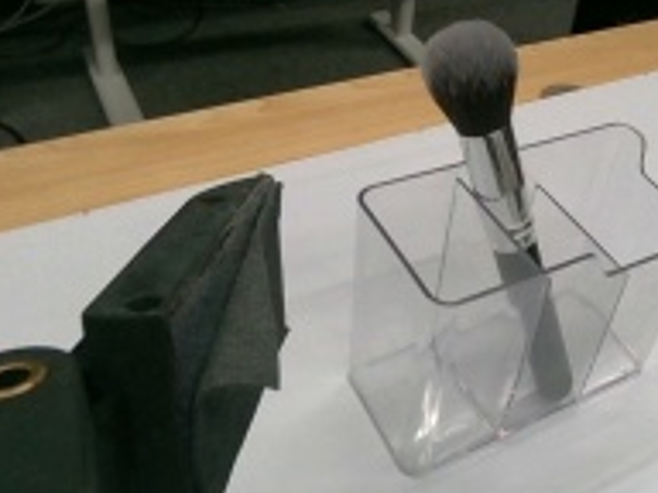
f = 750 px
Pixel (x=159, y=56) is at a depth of 71.8 inches.
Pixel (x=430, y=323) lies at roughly 9.1 inches from the camera.
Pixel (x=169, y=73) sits 69.9 inches from the camera.
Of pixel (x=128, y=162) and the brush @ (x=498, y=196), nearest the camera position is the brush @ (x=498, y=196).
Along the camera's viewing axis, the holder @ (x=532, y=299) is 9.5 inches out.
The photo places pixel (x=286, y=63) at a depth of 72.0 inches.
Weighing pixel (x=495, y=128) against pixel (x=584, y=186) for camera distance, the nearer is pixel (x=495, y=128).
